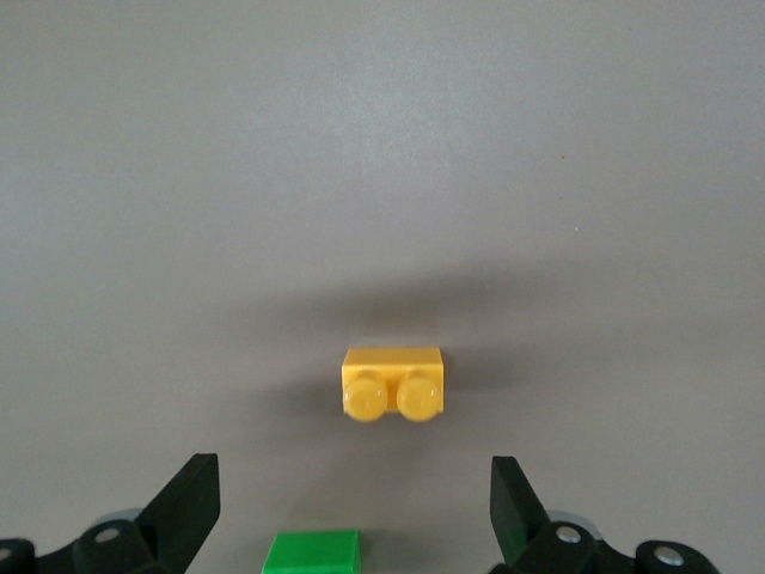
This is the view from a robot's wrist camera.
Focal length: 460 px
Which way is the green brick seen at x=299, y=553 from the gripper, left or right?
I'm going with left.
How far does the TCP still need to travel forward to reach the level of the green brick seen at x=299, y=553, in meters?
0.150 meters ahead.
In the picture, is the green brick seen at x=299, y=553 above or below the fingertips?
The green brick seen at x=299, y=553 appears below the fingertips in the picture.
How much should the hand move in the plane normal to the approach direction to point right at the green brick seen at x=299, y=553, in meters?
Move the gripper 0.051 meters left and 0.136 meters down.
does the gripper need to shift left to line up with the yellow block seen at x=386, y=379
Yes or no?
no
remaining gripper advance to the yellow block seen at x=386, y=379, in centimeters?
11.6 centimeters in the pointing direction.
